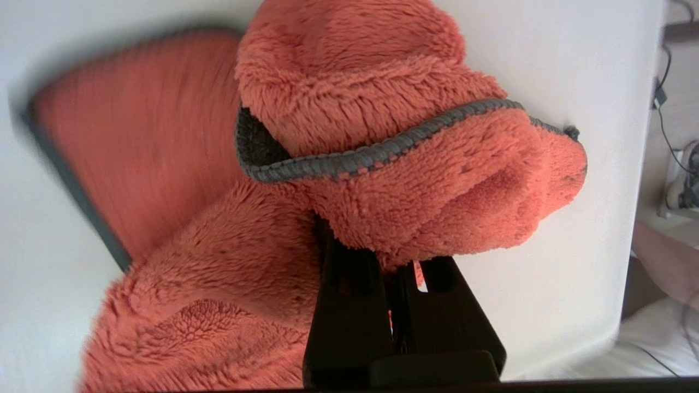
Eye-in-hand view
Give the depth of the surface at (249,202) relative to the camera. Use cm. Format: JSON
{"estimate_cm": 11.1}
